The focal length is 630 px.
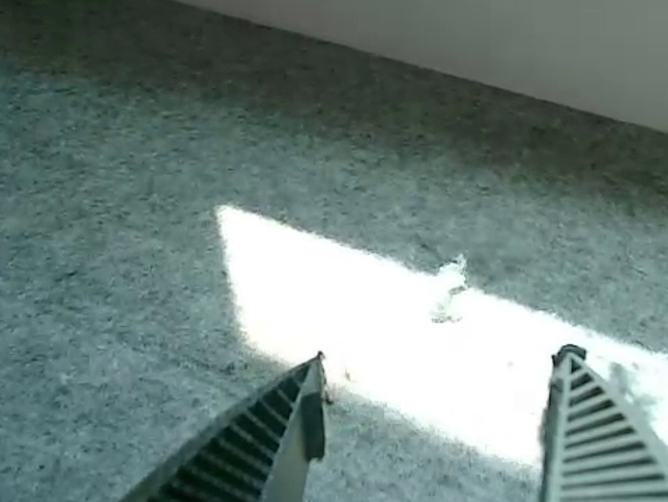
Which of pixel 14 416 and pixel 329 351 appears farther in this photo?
pixel 329 351

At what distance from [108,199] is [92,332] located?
8.8cm

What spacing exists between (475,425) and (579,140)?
0.238 metres

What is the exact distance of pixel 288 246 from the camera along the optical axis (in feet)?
0.998

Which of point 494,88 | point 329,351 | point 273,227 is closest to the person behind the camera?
point 329,351

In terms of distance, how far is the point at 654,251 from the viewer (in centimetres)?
32.3

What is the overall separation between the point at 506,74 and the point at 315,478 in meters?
0.327

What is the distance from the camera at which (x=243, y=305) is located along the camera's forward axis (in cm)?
27.3

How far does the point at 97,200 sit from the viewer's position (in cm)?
32.0

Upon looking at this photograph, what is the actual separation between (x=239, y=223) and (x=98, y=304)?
0.079m

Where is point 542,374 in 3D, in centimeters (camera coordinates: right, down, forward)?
(8.6, 5.1, 25.6)

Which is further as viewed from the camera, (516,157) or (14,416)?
(516,157)

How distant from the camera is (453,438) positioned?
9.07 inches

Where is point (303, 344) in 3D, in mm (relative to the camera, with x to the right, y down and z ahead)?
(-12, 39, 259)

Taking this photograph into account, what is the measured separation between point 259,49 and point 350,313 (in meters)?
0.262

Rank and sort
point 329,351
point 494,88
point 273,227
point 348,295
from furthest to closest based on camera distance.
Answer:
point 494,88 → point 273,227 → point 348,295 → point 329,351

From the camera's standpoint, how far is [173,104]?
39.6 cm

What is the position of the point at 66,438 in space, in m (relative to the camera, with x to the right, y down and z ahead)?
(-0.093, 0.065, 0.221)

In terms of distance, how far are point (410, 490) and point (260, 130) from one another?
0.779 feet

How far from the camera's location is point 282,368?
249 mm

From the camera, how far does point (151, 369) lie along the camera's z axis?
0.245 metres

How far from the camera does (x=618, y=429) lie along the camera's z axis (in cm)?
9.9

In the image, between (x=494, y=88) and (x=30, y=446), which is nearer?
(x=30, y=446)
